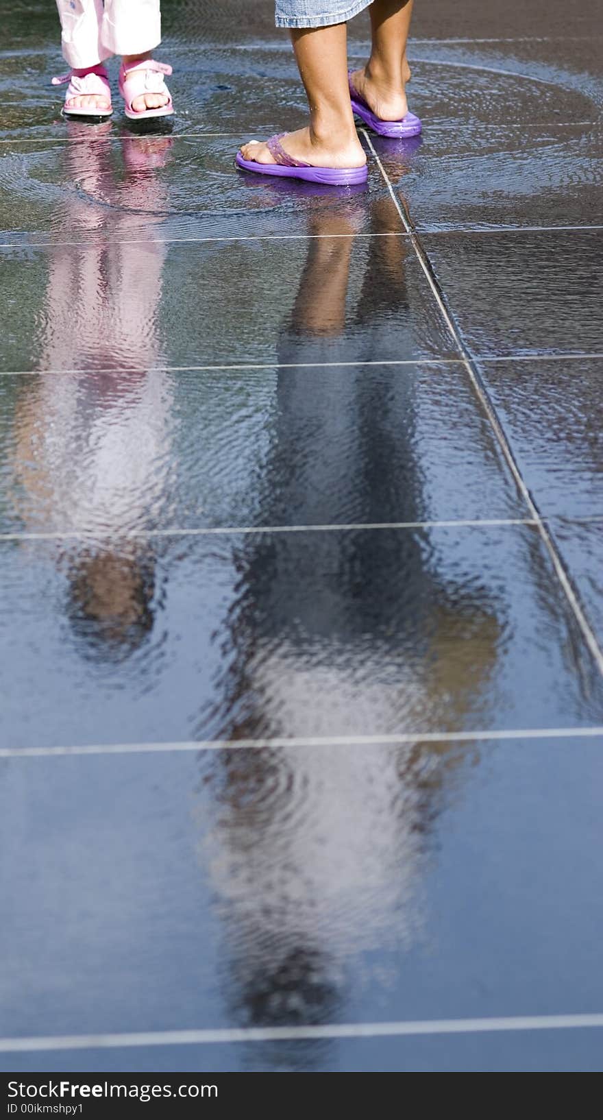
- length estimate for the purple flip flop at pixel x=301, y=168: 0.21 metres
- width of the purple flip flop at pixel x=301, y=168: 0.07 metres
